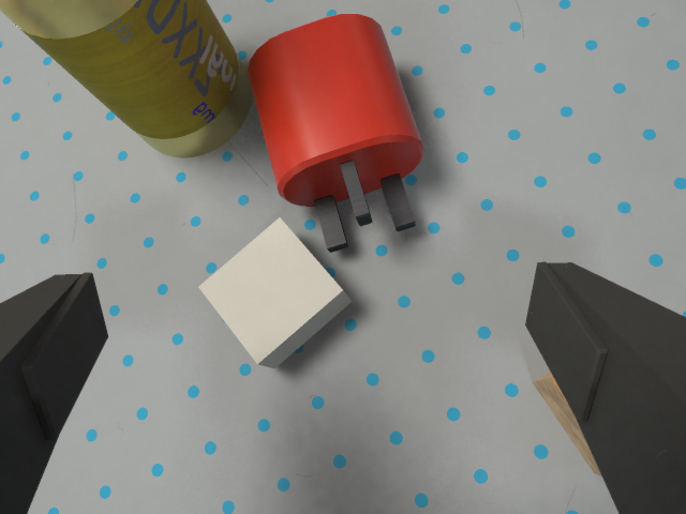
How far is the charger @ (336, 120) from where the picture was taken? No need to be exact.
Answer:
Close to 16 centimeters.
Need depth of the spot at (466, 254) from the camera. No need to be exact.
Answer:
About 18 centimeters from the camera.
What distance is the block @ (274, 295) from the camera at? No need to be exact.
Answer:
Looks like 17 centimeters.
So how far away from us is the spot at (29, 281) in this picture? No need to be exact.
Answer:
Looks like 20 centimeters.
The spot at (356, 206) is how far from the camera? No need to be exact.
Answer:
That's 16 centimeters.
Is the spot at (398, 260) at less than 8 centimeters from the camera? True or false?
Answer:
False.
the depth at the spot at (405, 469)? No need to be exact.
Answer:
17 centimeters from the camera.
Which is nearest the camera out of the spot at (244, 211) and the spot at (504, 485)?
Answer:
The spot at (504, 485), by the look of it.
